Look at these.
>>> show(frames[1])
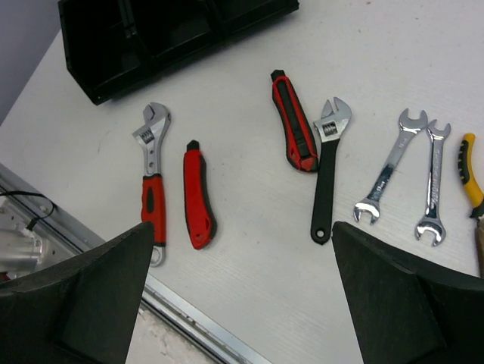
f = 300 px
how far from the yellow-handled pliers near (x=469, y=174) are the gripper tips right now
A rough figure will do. 30 centimeters in a straight line.
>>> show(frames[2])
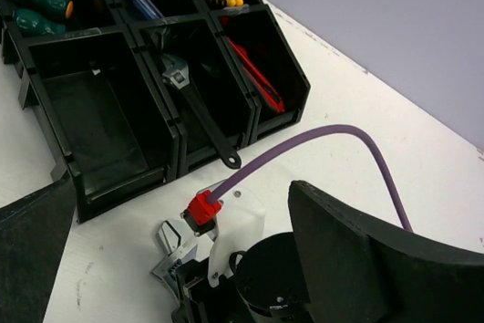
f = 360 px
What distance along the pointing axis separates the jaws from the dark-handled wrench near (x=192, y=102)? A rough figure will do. 25 centimeters more.
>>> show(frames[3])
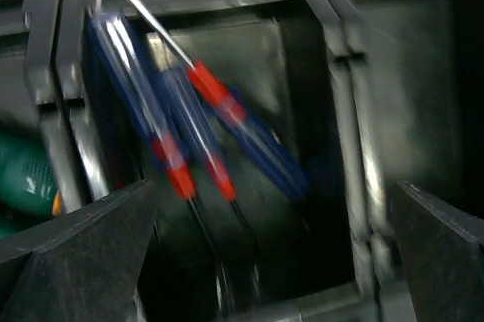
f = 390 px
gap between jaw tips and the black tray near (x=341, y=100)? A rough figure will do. My estimate: 6 centimeters.
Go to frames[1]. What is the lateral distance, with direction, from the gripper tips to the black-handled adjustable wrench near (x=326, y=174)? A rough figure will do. Approximately 11 centimeters to the right.
